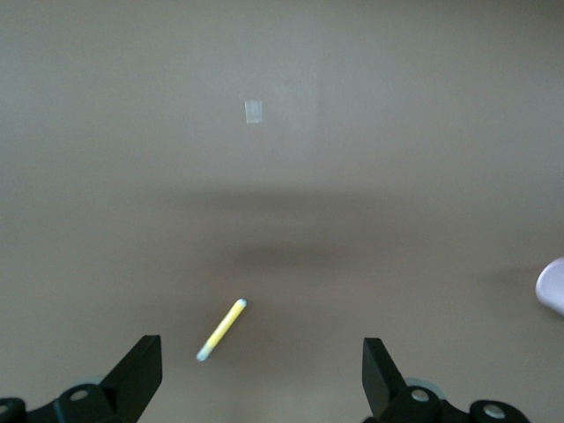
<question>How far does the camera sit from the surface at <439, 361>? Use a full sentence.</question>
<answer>From the look of it, the surface at <439, 361> is 585 mm from the camera.</answer>
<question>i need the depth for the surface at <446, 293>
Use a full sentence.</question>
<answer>The estimated depth of the surface at <446, 293> from the camera is 555 mm.</answer>
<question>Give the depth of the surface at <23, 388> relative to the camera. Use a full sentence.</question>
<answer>The surface at <23, 388> lies at roughly 603 mm from the camera.</answer>
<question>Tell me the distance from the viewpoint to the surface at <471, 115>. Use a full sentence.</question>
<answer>From the lens, the surface at <471, 115> is about 490 mm away.</answer>
